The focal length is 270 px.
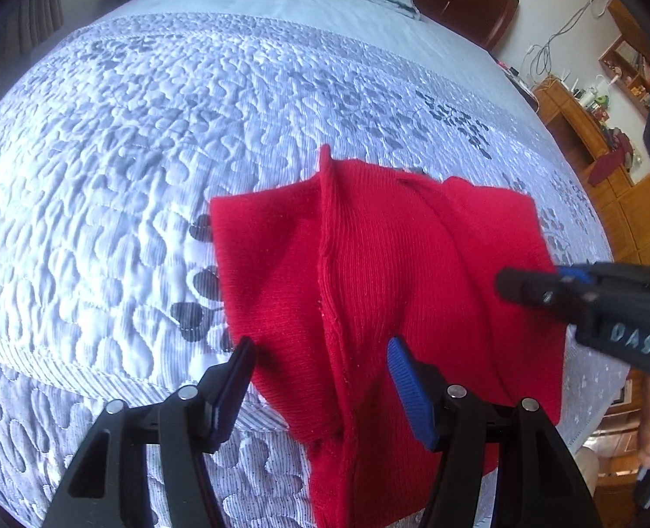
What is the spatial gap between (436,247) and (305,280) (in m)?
0.106

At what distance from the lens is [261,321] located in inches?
5.14

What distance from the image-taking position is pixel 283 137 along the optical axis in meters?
0.225

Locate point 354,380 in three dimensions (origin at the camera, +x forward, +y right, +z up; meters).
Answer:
(0.126, 0.015, -0.059)

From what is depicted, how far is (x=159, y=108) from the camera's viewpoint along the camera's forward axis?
18.9 centimetres

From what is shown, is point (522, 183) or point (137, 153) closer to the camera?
point (137, 153)

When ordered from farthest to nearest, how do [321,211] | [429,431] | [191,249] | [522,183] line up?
[522,183]
[321,211]
[191,249]
[429,431]

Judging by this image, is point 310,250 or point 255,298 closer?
point 255,298

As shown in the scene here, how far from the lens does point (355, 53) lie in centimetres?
39.6

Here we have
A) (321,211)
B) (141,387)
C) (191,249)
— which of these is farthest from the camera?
(321,211)

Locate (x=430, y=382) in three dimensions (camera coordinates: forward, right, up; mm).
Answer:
(82, 37, -41)

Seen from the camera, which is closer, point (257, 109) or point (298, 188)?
point (298, 188)

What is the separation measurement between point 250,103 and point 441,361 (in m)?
0.288

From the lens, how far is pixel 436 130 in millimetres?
359

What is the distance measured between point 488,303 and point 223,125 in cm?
26.7

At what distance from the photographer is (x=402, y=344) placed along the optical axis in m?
0.109

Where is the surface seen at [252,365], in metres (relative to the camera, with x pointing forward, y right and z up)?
(0.108, -0.032, -0.044)

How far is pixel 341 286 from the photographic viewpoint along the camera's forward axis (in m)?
0.149

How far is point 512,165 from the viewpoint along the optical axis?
1.346 feet

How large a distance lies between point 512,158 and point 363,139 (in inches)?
15.42

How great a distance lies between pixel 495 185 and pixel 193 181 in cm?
40.8

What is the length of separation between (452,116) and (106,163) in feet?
1.733

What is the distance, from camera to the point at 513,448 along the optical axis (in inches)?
1.94
